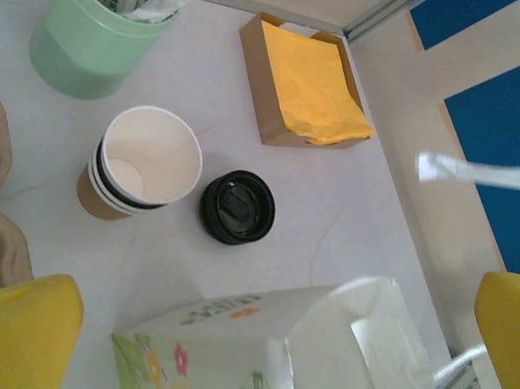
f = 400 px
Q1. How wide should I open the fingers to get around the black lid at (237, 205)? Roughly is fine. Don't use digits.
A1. four inches

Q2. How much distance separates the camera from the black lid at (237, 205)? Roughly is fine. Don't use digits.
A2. nineteen inches

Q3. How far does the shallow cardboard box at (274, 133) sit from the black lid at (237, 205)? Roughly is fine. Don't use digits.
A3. five inches

